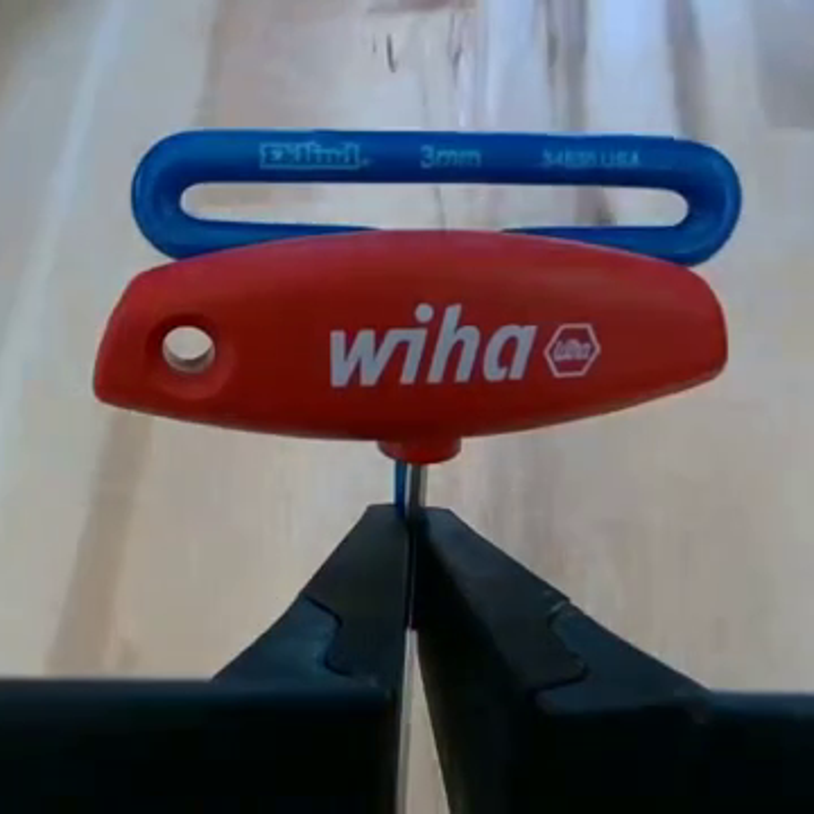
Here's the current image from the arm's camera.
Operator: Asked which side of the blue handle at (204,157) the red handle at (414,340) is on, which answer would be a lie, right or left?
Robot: left
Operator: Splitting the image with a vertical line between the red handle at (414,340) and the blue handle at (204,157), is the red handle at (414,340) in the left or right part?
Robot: right
